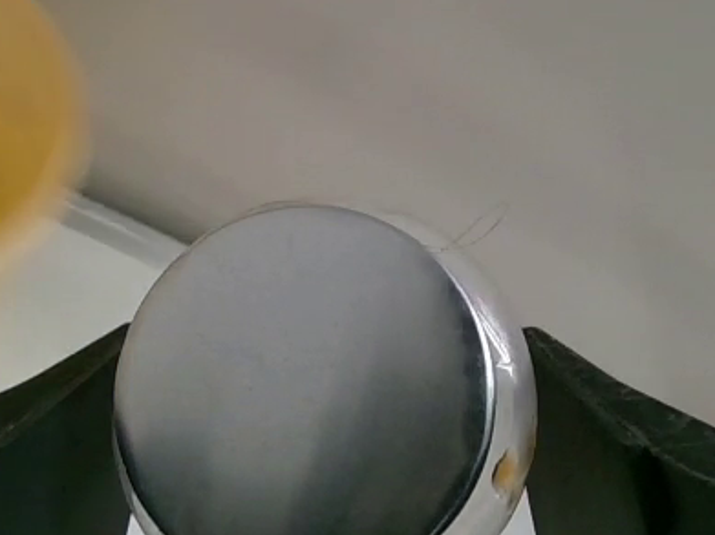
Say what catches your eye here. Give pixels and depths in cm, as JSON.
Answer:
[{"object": "bottle", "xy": [319, 398], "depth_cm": 11.6}]

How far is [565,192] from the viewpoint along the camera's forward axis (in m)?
0.624

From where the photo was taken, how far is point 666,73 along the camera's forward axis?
1.715 feet

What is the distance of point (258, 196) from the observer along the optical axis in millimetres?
656

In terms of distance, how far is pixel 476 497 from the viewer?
0.109 m

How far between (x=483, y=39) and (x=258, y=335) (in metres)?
0.442

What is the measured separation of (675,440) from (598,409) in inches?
0.49

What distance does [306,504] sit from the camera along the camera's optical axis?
0.110 meters

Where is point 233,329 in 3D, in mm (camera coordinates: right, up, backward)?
(-21, -11, -122)

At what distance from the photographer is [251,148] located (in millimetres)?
610

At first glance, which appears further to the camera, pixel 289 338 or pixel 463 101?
pixel 463 101

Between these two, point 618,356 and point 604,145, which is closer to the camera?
point 604,145

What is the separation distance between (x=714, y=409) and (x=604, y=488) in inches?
36.16

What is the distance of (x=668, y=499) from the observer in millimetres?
72

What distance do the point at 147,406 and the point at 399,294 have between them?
47 millimetres

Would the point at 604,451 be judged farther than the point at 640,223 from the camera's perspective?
No

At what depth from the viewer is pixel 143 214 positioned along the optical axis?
26.87 inches

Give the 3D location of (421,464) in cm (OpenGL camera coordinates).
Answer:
(1.0, -3.0, -11.0)
